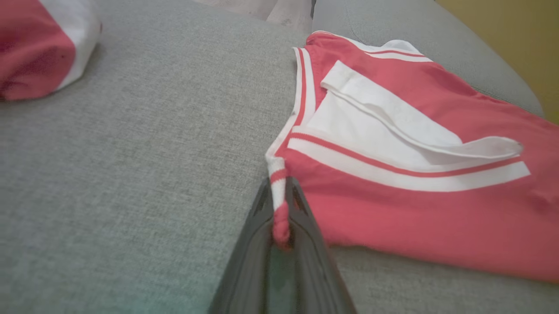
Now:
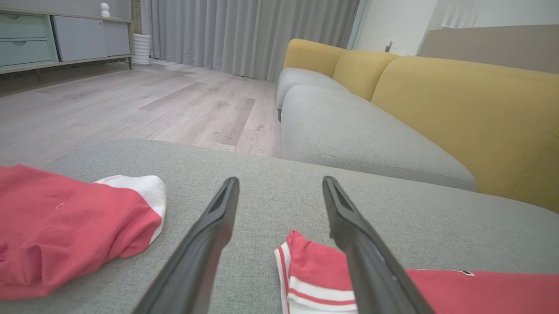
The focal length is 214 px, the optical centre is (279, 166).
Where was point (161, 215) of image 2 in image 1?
[78, 45]
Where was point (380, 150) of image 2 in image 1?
[440, 53]
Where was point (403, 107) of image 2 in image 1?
[477, 12]
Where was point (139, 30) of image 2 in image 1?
out of view
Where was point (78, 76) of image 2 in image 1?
out of view
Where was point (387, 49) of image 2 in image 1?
out of view
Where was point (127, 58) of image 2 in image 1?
out of view
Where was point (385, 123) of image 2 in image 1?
[452, 24]
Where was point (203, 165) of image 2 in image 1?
[184, 11]
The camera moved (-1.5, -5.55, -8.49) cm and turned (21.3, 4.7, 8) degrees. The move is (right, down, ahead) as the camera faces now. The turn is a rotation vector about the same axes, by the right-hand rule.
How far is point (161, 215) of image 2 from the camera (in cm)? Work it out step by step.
In image 1: (78, 45)
Lens distortion: too large to triangulate
Estimated depth ≈ 20.3 cm
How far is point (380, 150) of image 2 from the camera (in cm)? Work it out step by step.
In image 1: (440, 53)
Lens distortion: too large to triangulate
Estimated depth ≈ 61.0 cm
